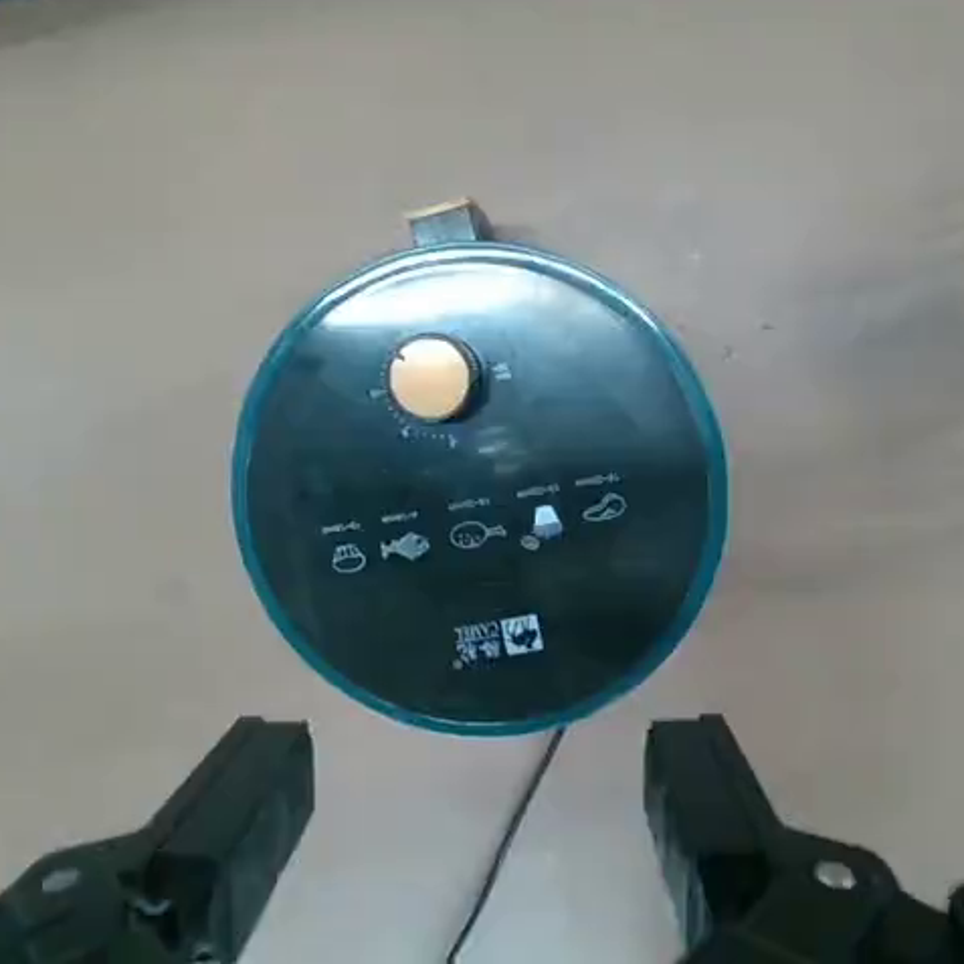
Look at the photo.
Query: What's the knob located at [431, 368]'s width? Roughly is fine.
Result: That'd be about 3 centimeters.
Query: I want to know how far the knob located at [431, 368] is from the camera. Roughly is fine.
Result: 30 centimeters from the camera.
